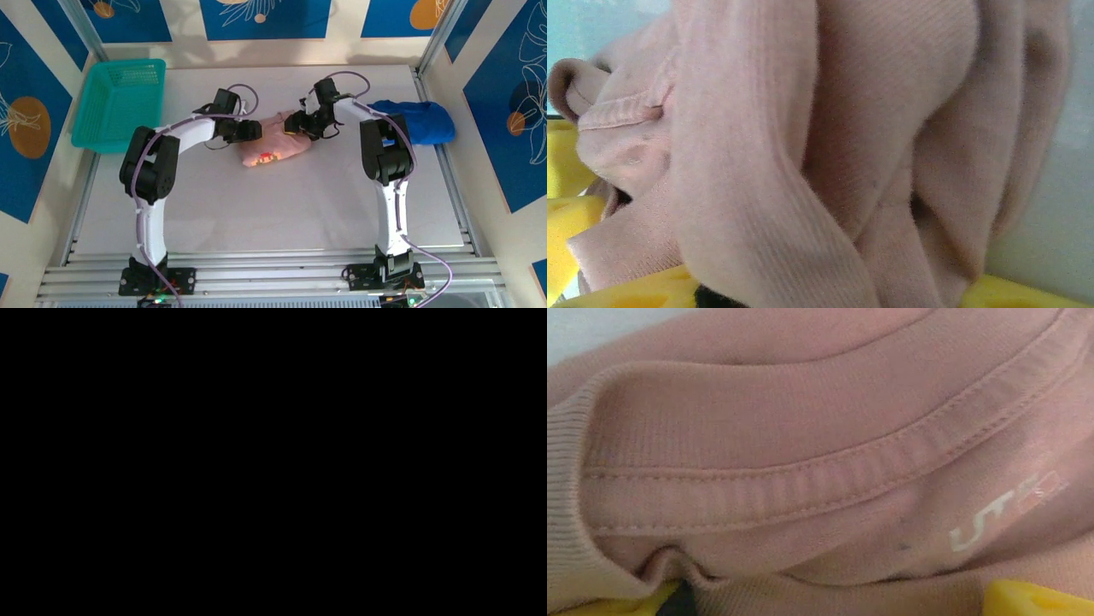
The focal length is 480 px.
Tell me whether the pale printed label at x=1004, y=514 is above or below the gripper axis in the wrist view, and how far. Answer in centimetres.
1.2 cm up

If the gripper were to line up with the pale printed label at x=1004, y=514, would it shift left or right?
[A] right [B] left
[A]

Is 7 cm more than the distance from the fingertips to the ribbed collar at x=841, y=477?
[A] Yes [B] No
[A]

